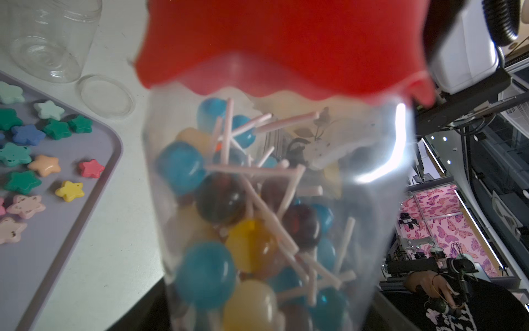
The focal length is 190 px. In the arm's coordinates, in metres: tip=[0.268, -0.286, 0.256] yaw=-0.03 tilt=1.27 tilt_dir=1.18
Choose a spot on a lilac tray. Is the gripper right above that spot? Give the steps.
Lilac tray: pixel (48, 246)
Going straight down, the gripper lands at: (117, 294)
Error right in the picture ≈ -0.081 m
Error up in the picture ≈ 0.037 m
Picture right, in the arm's axes = (cos(yaw), sin(yaw)) = (cos(-0.03), sin(-0.03)) = (1.000, -0.030)
Picture up, in the arm's axes = (-sin(yaw), cos(yaw)) = (0.030, 1.000)
Move = error right * picture right + error up * picture up = -0.081 * (1.000, -0.030) + 0.037 * (0.030, 1.000) = (-0.080, 0.039) m
New position = tip + move = (0.268, -0.286) + (-0.080, 0.039) = (0.188, -0.247) m
Length of the move = sqrt((-0.080)^2 + 0.039^2) = 0.089 m
Lined up (within 0.02 m)? 0.089 >= 0.02, so no
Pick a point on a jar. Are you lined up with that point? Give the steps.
Jar: pixel (52, 26)
Going straight down, the gripper lands at: (117, 294)
Error right in the picture ≈ -0.172 m
Error up in the picture ≈ 0.210 m
Picture right, in the arm's axes = (cos(yaw), sin(yaw)) = (cos(-0.03), sin(-0.03)) = (1.000, -0.030)
Picture up, in the arm's axes = (-sin(yaw), cos(yaw)) = (0.030, 1.000)
Move = error right * picture right + error up * picture up = -0.172 * (1.000, -0.030) + 0.210 * (0.030, 1.000) = (-0.166, 0.215) m
New position = tip + move = (0.268, -0.286) + (-0.166, 0.215) = (0.102, -0.071) m
Length of the move = sqrt((-0.166)^2 + 0.215^2) = 0.272 m
Lined up (within 0.02 m)? 0.272 >= 0.02, so no
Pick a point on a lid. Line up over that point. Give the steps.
Lid: pixel (105, 95)
Going straight down, the gripper lands at: (117, 294)
Error right in the picture ≈ -0.118 m
Error up in the picture ≈ 0.238 m
Picture right, in the arm's axes = (cos(yaw), sin(yaw)) = (cos(-0.03), sin(-0.03)) = (1.000, -0.030)
Picture up, in the arm's axes = (-sin(yaw), cos(yaw)) = (0.030, 1.000)
Move = error right * picture right + error up * picture up = -0.118 * (1.000, -0.030) + 0.238 * (0.030, 1.000) = (-0.111, 0.242) m
New position = tip + move = (0.268, -0.286) + (-0.111, 0.242) = (0.157, -0.044) m
Length of the move = sqrt((-0.111)^2 + 0.242^2) = 0.266 m
Lined up to begin with (within 0.02 m)? 0.266 >= 0.02, so no
